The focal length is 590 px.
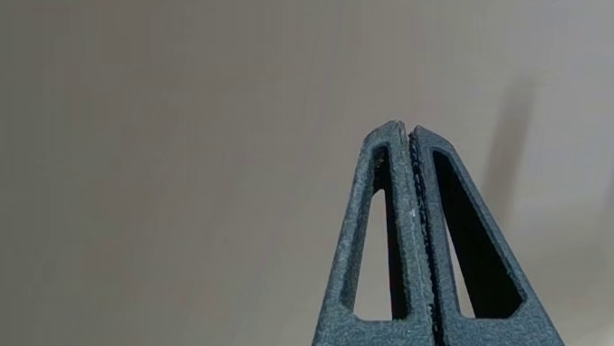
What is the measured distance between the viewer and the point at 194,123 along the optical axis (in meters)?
0.467

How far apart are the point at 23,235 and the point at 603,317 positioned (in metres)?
0.632

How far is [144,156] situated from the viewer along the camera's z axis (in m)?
0.486

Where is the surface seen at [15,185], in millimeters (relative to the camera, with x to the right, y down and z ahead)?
(-236, 10, 500)

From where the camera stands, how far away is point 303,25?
41.7cm

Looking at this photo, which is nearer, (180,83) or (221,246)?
(180,83)

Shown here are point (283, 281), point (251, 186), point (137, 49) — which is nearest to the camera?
point (137, 49)

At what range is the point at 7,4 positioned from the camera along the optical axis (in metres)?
0.400

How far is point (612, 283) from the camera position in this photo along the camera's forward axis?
639 millimetres

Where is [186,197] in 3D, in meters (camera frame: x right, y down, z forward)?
(-0.103, 0.021, 0.518)

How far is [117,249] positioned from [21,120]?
0.151 meters

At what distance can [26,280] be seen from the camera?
0.576 meters

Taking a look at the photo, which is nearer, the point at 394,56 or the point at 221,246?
the point at 394,56

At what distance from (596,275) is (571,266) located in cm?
3.8

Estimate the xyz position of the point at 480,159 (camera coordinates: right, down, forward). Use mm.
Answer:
(151, -12, 506)

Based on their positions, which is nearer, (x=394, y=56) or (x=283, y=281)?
(x=394, y=56)

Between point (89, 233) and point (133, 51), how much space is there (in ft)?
0.635

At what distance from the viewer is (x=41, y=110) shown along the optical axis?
45.4cm

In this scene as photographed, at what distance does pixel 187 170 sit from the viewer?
498 millimetres

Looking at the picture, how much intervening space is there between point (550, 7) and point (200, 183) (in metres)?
0.310

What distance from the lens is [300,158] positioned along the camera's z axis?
495 mm

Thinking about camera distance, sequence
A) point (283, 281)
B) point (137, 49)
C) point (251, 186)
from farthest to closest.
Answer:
point (283, 281)
point (251, 186)
point (137, 49)

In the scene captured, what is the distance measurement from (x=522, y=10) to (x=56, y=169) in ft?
1.251
